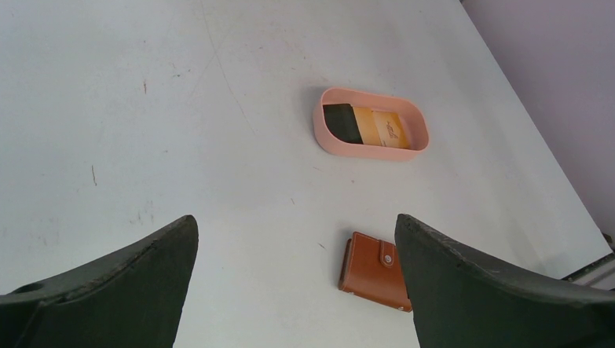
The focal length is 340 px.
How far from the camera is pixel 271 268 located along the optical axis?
407 mm

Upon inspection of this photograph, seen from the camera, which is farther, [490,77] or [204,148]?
[490,77]

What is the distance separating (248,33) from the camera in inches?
21.79

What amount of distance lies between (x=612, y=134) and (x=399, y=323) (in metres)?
0.629

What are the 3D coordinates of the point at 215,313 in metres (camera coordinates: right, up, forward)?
(-0.101, -0.153, 0.364)

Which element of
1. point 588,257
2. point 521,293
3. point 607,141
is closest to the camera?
point 521,293

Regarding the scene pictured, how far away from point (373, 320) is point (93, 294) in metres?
0.413

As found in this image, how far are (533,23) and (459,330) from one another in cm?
93.4

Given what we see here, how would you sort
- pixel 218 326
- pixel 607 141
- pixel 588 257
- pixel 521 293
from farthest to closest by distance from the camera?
pixel 607 141, pixel 588 257, pixel 218 326, pixel 521 293

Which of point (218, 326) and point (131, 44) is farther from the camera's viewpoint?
point (131, 44)

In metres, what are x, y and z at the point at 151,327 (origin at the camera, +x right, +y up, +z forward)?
(-0.047, -0.046, 0.099)

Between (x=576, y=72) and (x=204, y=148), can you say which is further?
(x=576, y=72)

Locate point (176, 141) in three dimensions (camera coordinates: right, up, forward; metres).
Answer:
(-0.169, 0.042, 0.429)

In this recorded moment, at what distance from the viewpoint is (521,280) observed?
7.6cm

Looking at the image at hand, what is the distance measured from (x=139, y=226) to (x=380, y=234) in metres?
0.317

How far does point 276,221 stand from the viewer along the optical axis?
0.434 m

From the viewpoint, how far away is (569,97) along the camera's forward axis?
752 mm

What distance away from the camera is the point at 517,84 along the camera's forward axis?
0.841 m

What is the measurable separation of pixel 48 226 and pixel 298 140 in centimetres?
31.9

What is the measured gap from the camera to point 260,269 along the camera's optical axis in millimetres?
401

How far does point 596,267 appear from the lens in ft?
2.092

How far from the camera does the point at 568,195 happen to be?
698mm

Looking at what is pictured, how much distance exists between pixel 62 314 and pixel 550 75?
0.966 metres
